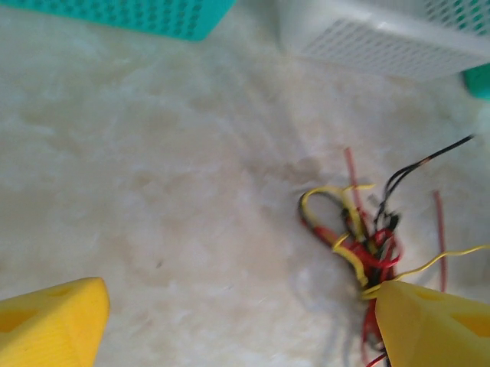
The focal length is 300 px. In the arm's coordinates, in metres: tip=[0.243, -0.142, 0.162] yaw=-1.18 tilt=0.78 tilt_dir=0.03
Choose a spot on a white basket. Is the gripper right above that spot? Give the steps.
White basket: at (419, 40)
Spot straight below the gripper: (177, 278)
Offset right in the image ≈ 0.156 m
Offset up in the image ≈ 0.176 m
Image right, in the arm's axes = (cos(yaw), sin(yaw)) = (cos(-1.18), sin(-1.18)) = (0.381, -0.925)
Image up, in the arm's axes = (-sin(yaw), cos(yaw)) = (0.925, 0.381)
Move = offset right · image right + offset up · image up = 0.156 · (0.381, -0.925) + 0.176 · (0.925, 0.381) = (0.222, -0.077) m
Target = tip + move = (0.243, -0.142) + (0.222, -0.077) = (0.465, -0.219) m
Length of the move = √(0.222² + (-0.077)²) = 0.235 m
Lined up (within 0.02 m)? 0.235 ≥ 0.02, so no
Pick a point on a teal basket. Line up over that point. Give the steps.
Teal basket: at (186, 19)
Spot straight below the gripper: (177, 278)
Offset right in the image ≈ -0.013 m (as if seen from straight overhead; perspective puts the point's pixel right of the landing spot)
Offset up in the image ≈ 0.198 m
Image right, in the arm's axes = (cos(yaw), sin(yaw)) = (cos(-1.18), sin(-1.18)) = (0.381, -0.925)
Image up, in the arm's axes = (-sin(yaw), cos(yaw)) = (0.925, 0.381)
Move = offset right · image right + offset up · image up = -0.013 · (0.381, -0.925) + 0.198 · (0.925, 0.381) = (0.178, 0.087) m
Target = tip + move = (0.243, -0.142) + (0.178, 0.087) = (0.421, -0.055) m
Length of the move = √(0.178² + 0.087²) = 0.198 m
Lined up to begin with (within 0.02 m)? 0.198 ≥ 0.02, so no
